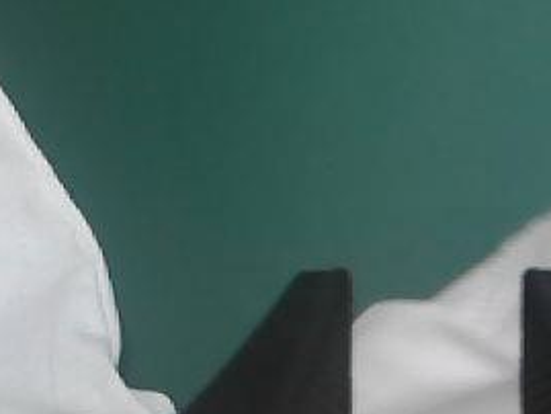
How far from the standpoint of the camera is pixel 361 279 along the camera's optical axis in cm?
28.3

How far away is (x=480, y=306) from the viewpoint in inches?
10.59

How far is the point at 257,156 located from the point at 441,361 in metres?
0.081

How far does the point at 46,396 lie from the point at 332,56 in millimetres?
123

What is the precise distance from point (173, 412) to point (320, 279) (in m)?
0.164

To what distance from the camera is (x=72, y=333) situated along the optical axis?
0.274 metres

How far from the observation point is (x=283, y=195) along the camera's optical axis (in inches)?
11.57

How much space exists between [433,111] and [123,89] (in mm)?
93

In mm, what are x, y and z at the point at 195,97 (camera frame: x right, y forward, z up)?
(-24, 307, 33)

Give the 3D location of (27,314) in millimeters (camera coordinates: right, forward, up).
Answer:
(-62, 275, -26)

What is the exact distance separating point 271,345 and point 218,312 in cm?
18.3

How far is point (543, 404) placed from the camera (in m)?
0.104

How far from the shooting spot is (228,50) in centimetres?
31.2

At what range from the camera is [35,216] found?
11.26 inches

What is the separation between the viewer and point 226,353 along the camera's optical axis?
0.916ft

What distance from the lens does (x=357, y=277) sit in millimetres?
283

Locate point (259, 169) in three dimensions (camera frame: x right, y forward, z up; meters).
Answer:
(-0.005, 0.297, 0.011)

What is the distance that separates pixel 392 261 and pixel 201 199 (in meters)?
0.057
